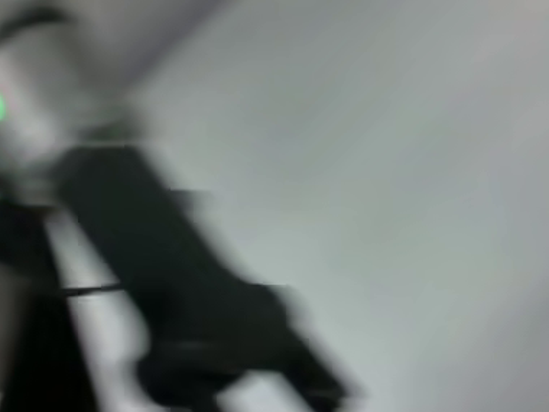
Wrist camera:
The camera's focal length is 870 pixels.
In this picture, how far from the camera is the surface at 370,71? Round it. It's about 0.55 metres away.
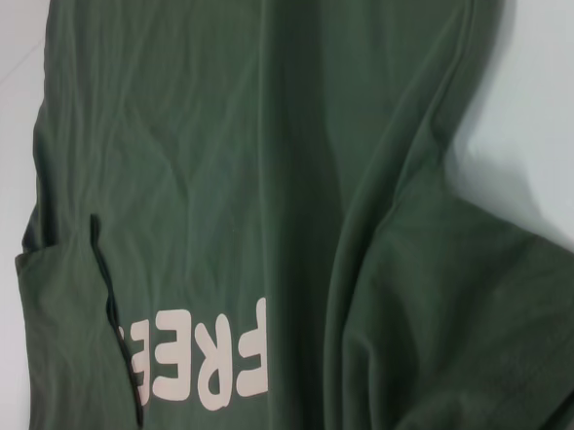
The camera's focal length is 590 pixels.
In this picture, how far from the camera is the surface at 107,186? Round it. It's about 0.46 metres away.
